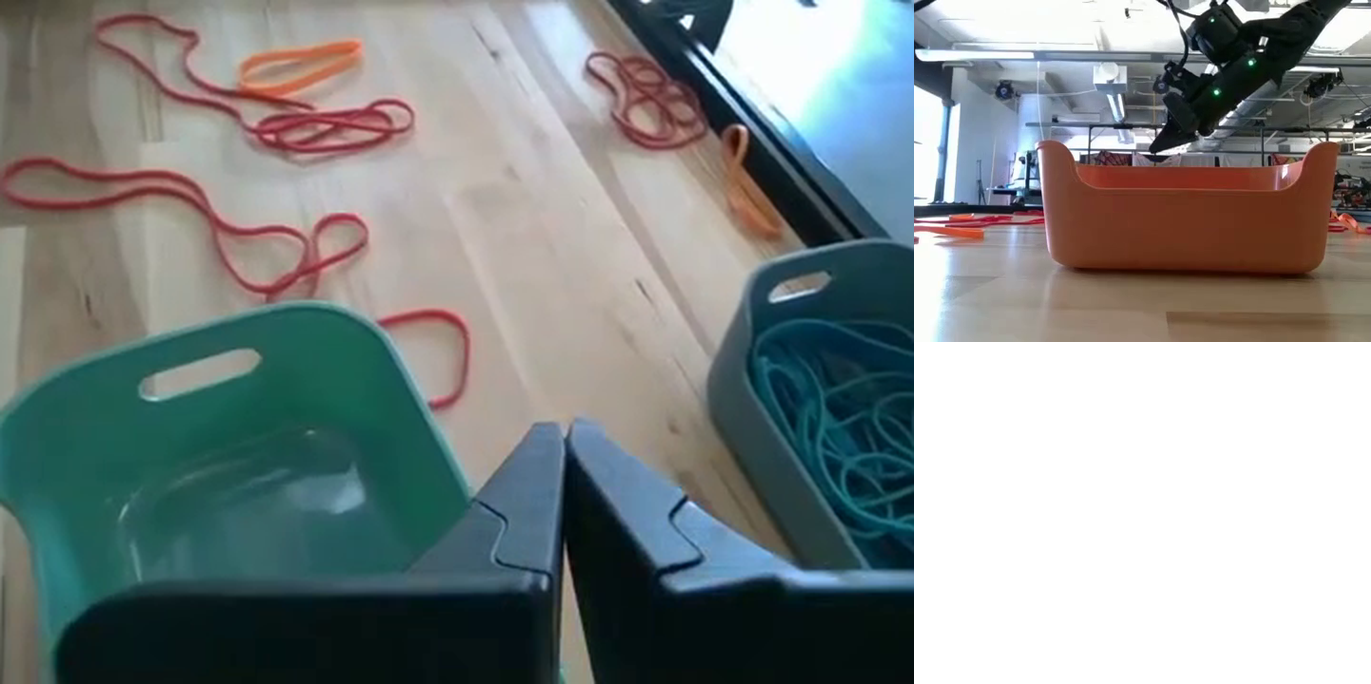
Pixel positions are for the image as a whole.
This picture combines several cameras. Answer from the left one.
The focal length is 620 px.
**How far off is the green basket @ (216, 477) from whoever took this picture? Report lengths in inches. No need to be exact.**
The green basket @ (216, 477) sits about 8 in away.

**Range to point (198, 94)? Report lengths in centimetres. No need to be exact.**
It's roughly 33 cm from the lens.

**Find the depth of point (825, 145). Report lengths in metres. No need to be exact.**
Its depth is about 1.91 m.

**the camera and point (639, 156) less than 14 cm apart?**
no

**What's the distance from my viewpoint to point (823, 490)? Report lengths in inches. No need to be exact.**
Looks like 8 in.

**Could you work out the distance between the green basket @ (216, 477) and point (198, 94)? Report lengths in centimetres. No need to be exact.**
About 22 cm apart.

